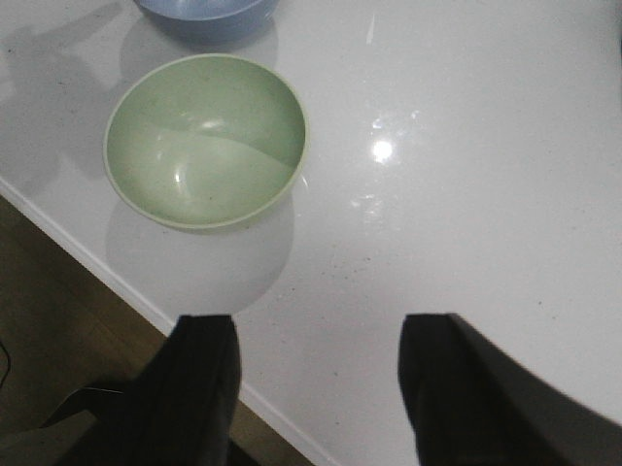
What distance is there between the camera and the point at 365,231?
354mm

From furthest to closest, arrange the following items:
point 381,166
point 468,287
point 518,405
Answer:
point 381,166 → point 468,287 → point 518,405

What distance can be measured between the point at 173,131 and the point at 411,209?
187mm

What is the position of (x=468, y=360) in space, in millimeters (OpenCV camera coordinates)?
(31, 26, 91)

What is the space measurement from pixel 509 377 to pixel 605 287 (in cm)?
30.9

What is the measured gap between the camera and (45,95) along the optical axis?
40.0 centimetres

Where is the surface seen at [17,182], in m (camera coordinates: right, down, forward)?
(-0.222, -0.030, 0.369)

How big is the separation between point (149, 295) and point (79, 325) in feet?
2.777

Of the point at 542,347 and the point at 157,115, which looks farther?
the point at 157,115

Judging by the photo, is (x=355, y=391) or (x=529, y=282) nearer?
(x=355, y=391)

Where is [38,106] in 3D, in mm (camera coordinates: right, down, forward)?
(-221, -95, 396)

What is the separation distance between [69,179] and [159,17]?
0.140m

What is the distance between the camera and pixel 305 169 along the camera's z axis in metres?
0.373

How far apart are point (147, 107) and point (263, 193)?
0.101m

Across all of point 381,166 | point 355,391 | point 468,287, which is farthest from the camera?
point 381,166

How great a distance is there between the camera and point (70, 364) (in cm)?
103.0

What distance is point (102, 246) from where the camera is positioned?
34.8cm

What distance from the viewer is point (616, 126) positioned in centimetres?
39.2

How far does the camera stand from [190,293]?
335 millimetres

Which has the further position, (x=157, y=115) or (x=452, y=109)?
(x=452, y=109)

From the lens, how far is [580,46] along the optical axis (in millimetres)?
426

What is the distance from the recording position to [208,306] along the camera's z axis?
1.086ft

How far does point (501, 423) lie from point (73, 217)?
348 millimetres
